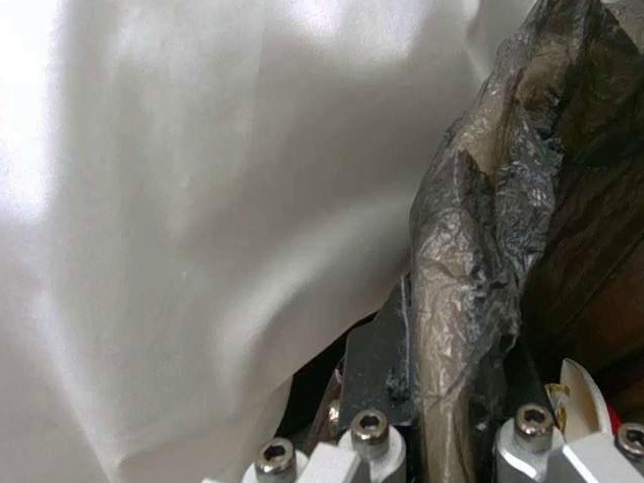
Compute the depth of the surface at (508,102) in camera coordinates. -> 12.9 cm or so.
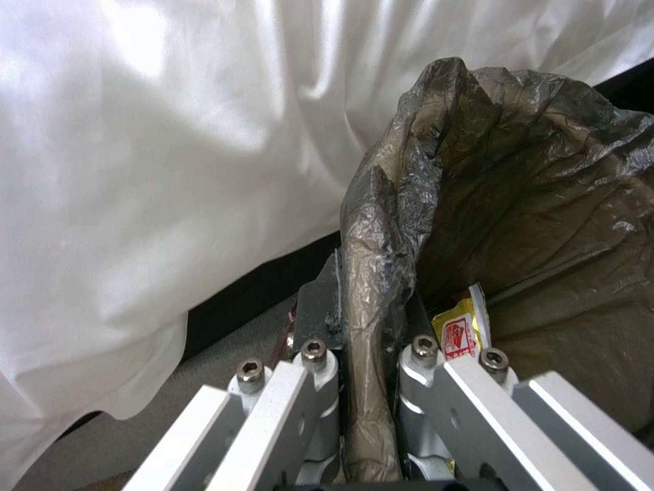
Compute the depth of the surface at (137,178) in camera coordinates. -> 15.5 cm or so.
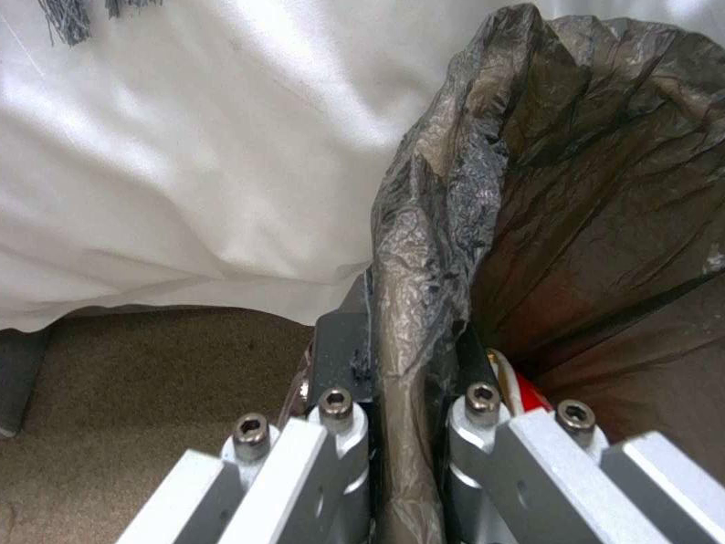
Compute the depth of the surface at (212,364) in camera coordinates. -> 63.1 cm or so.
